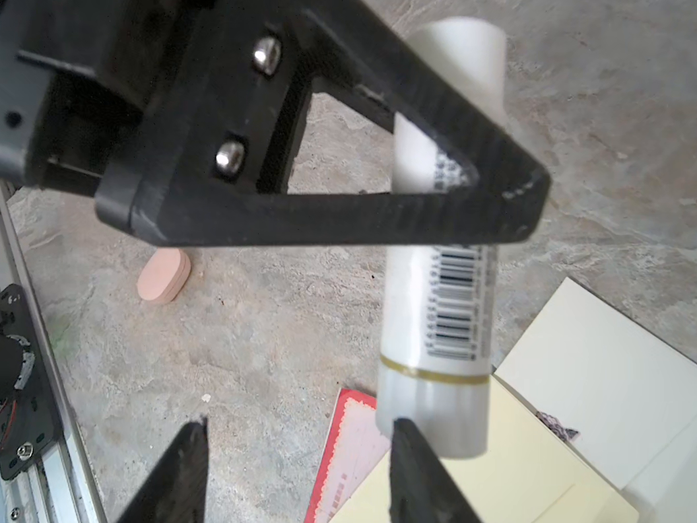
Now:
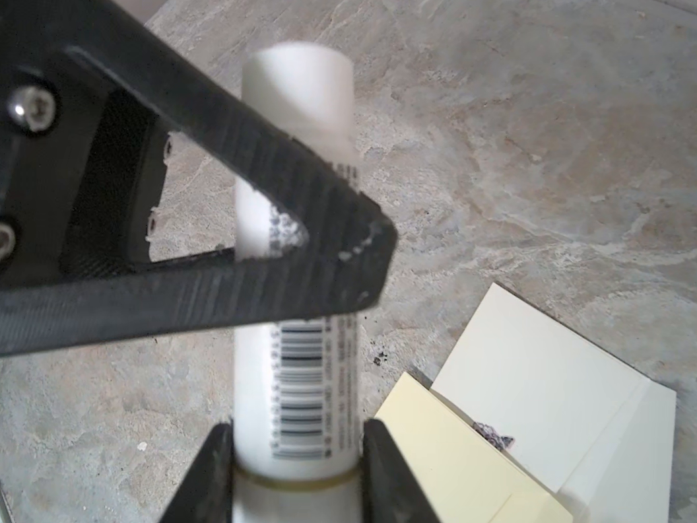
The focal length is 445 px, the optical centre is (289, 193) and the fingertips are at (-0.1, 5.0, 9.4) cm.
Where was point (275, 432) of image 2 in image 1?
[430, 334]
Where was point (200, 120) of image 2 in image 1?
[397, 75]
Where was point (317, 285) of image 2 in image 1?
[485, 217]
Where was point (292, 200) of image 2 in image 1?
[467, 146]
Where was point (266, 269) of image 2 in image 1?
[442, 200]
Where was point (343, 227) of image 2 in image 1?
[509, 172]
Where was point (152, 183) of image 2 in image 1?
[299, 136]
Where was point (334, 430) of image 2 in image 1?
[479, 340]
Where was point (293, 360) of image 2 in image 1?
[449, 279]
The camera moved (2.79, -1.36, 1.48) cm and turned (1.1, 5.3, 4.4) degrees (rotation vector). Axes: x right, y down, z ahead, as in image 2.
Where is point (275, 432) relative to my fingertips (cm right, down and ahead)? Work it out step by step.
Match in image 1: (430, 334)
Lens distortion: small
With the camera's turn undone = (430, 334) rotated by (-1.1, -5.3, -4.4) degrees = (397, 330)
Disparity in x = 397 - 275 = 122 px
Pixels from centre = 397 - 289 = 108 px
Depth = (focal length * move right - pixels from centre * move ahead) / disparity = (445 * 2.79 - 108 * 1.48) / 122 = (1241.55 - 159.84) / 122 = 1081.71 / 122 = 8.9 cm
Right of the camera ~ -0.3 cm
Down from the camera ~ 4.4 cm
Offset = (right, down, depth) - fingertips = (-0.3, 4.4, 8.9) - (-0.1, 5.0, 9.4) = (-0.2, -0.6, -0.5) cm
Between the fingers? yes
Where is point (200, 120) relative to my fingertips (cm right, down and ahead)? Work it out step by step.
Match in image 1: (397, 75)
Lens distortion: small
With the camera's turn undone = (397, 75) rotated by (-1.1, -5.3, -4.4) degrees = (345, 80)
Disparity in x = 345 - 200 = 145 px
Pixels from centre = 345 - 289 = 56 px
Depth = (focal length * move right - pixels from centre * move ahead) / disparity = (445 * 2.79 - 56 * 1.48) / 145 = (1241.55 - 82.88) / 145 = 1158.67 / 145 = 8.0 cm
Right of the camera = (x - centre x) * depth / focal length = (200 - 289) * 8.0 / 445 = -1.6 cm
Down from the camera = (y - centre y) * depth / focal length = (120 - 193) * 8.0 / 445 = -1.3 cm
Offset = (right, down, depth) - fingertips = (-1.6, -1.3, 8.0) - (-0.1, 5.0, 9.4) = (-1.5, -6.3, -1.4) cm
Between the fingers? no
